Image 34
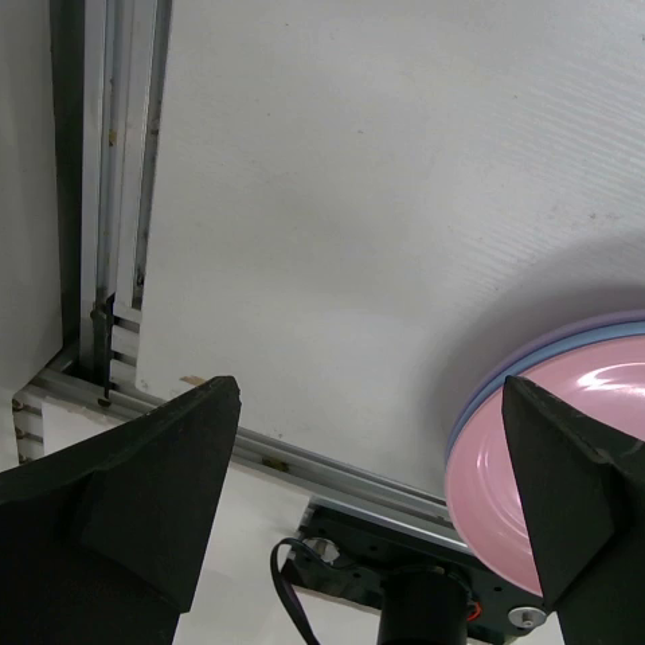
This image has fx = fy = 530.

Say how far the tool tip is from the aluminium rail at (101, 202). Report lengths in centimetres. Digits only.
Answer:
24.7
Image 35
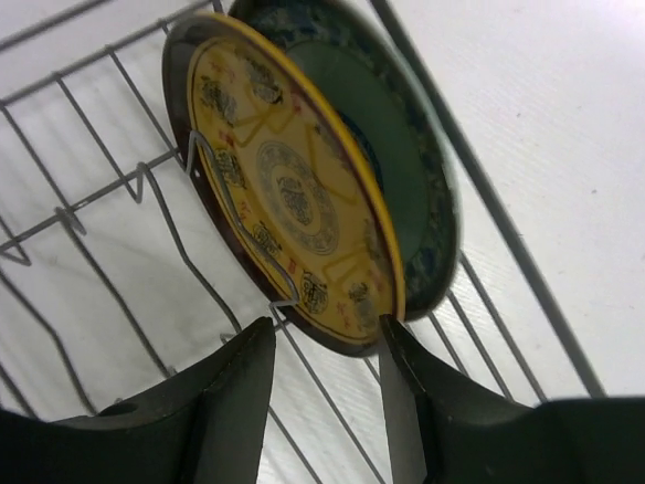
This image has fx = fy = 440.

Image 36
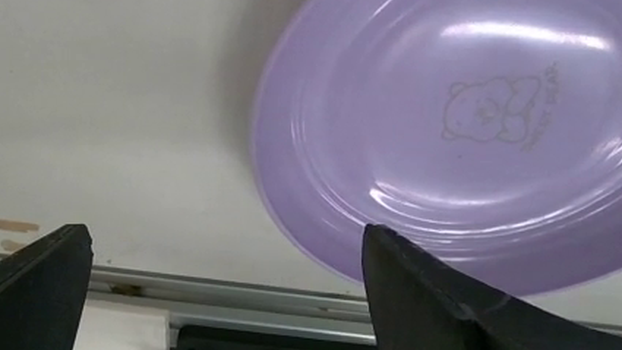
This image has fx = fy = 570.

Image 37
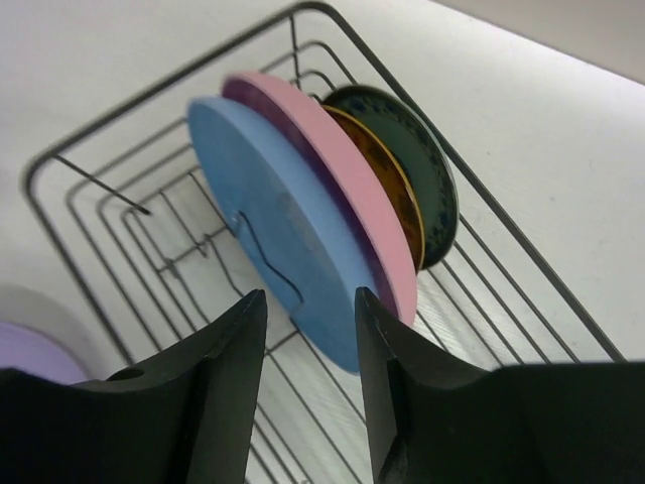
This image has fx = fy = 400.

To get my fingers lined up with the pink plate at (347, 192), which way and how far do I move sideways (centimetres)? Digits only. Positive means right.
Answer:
+1.5
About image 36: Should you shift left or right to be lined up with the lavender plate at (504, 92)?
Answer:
right
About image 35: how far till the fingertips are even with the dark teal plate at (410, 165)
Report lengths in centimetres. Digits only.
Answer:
3.6
